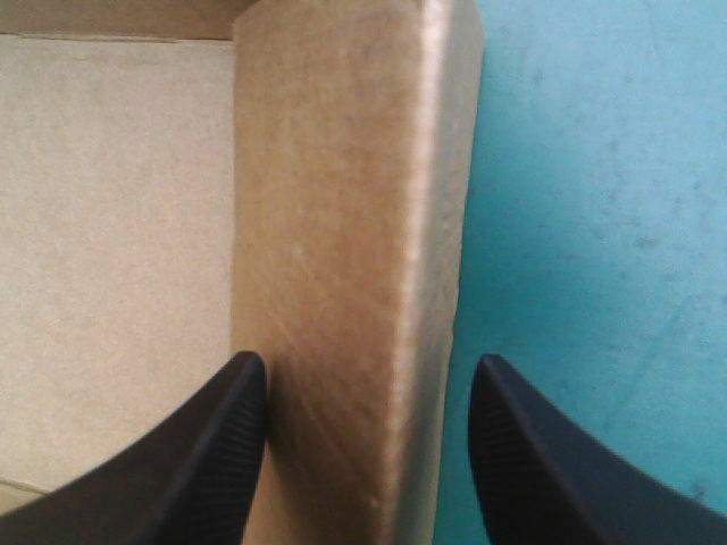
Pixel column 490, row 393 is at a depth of 104mm.
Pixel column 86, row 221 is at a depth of 205mm.
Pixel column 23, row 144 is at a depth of 207mm.
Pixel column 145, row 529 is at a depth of 60mm.
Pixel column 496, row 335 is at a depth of 176mm.
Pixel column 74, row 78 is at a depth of 191mm.
